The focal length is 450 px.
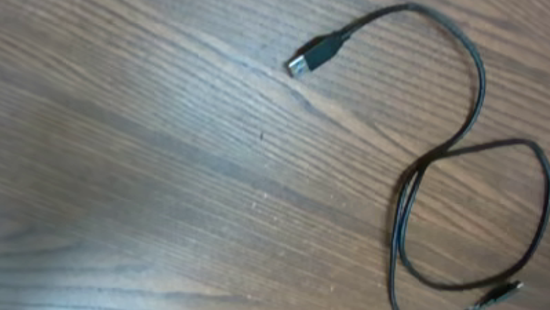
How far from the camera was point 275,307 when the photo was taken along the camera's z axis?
1.143 feet

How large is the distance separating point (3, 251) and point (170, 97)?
0.500 ft

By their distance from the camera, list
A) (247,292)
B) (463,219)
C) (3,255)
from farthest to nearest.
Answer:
(463,219) > (247,292) > (3,255)

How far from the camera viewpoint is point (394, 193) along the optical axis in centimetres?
36.6

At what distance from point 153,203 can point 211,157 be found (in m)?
0.052

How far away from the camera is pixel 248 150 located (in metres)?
0.324

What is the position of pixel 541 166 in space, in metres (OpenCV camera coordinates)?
(0.232, 0.010, 0.406)

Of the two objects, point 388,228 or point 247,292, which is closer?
point 247,292

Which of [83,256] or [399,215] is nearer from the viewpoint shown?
[83,256]

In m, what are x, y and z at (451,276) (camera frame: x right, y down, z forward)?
(0.153, 0.106, 0.394)

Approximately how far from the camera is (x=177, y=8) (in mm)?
297

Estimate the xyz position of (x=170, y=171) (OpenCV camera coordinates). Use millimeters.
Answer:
(-74, 12, 310)

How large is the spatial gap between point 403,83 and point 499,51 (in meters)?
0.089

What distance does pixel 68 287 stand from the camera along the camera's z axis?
0.980 ft

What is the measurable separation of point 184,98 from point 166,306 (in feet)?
0.502

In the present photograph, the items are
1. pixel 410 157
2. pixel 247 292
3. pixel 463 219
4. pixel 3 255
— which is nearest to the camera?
pixel 3 255

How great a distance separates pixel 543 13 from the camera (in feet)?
1.257

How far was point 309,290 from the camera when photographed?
1.165ft

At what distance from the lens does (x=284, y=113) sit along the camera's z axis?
1.079 ft

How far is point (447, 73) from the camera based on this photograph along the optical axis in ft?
1.195

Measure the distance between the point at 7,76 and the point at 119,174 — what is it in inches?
3.60

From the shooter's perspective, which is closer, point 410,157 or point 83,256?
point 83,256

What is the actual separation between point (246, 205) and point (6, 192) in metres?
0.163
